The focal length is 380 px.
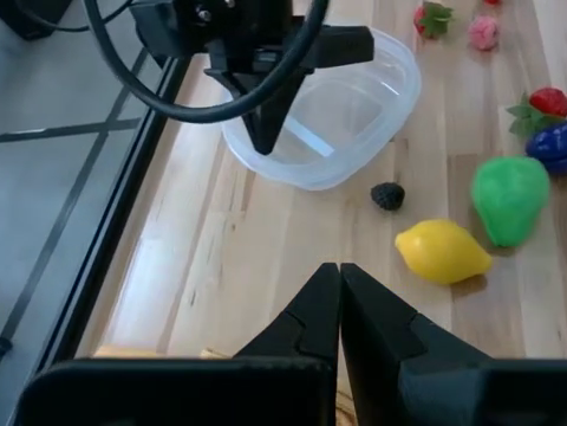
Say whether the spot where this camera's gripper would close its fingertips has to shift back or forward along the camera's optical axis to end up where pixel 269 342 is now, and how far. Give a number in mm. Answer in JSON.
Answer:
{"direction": "back", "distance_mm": 47}

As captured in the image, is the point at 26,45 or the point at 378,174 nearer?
the point at 378,174

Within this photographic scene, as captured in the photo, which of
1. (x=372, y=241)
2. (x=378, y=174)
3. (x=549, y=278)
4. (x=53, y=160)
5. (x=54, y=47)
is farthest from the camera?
(x=54, y=47)

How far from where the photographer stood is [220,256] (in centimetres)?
35.6

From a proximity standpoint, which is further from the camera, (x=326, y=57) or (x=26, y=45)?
(x=26, y=45)

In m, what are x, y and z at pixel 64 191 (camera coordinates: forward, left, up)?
(2.128, 1.172, 0.117)

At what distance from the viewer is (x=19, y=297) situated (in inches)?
71.81

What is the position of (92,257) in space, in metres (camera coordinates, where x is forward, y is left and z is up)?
(0.389, 0.187, -0.044)

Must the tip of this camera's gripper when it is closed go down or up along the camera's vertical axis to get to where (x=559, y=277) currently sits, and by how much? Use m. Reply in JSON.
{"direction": "down", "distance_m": 0.024}

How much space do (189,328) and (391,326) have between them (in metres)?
0.291

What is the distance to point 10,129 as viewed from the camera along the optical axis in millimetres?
2693

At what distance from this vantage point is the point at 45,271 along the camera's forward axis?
6.080ft

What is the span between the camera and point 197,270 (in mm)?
357

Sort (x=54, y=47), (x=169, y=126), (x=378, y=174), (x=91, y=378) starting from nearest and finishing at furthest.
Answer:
(x=91, y=378) < (x=378, y=174) < (x=169, y=126) < (x=54, y=47)

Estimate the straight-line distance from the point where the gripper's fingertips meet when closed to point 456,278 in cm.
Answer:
18.1

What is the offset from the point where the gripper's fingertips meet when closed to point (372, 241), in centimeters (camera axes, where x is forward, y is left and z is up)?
(20.1, -5.6, -0.3)

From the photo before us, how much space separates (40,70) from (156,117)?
10.420 ft

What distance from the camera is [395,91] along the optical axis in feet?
1.222

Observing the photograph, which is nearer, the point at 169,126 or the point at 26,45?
the point at 169,126

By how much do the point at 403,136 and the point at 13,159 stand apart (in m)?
2.791

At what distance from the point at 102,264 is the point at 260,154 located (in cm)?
19.8

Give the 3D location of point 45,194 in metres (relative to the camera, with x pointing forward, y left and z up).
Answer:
(2.170, 1.296, 0.100)

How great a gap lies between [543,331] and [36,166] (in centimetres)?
269.3

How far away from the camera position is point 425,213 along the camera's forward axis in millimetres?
304

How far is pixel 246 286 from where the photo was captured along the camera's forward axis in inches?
13.02

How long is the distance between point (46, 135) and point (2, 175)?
34.6cm

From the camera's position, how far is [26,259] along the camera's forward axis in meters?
1.944
